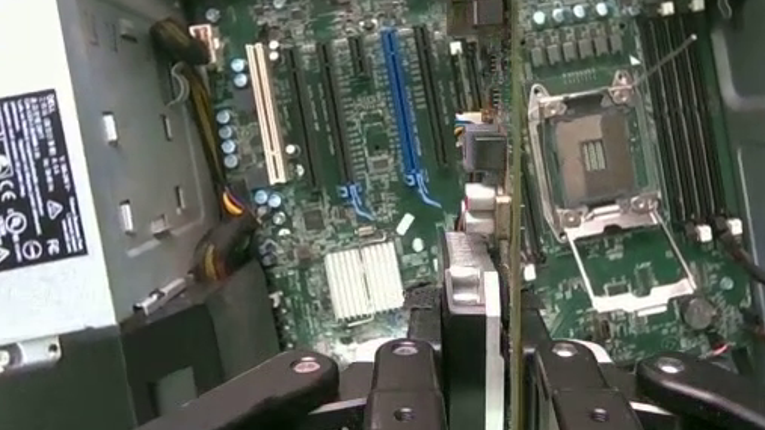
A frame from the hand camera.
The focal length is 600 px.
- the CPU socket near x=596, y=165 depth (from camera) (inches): 15.1
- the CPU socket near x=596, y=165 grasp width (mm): 79
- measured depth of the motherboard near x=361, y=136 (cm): 37.5
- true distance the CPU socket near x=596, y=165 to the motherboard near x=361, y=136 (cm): 15.2
